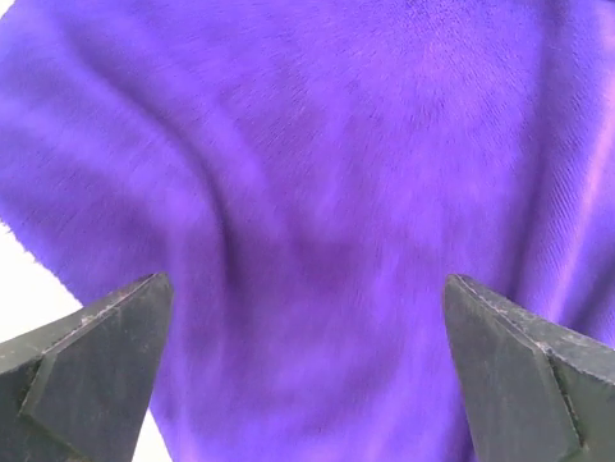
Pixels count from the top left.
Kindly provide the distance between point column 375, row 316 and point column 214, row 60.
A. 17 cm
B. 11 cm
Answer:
B.
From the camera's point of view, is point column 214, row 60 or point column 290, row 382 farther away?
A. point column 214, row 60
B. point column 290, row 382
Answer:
B.
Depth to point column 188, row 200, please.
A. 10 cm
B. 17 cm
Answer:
B.
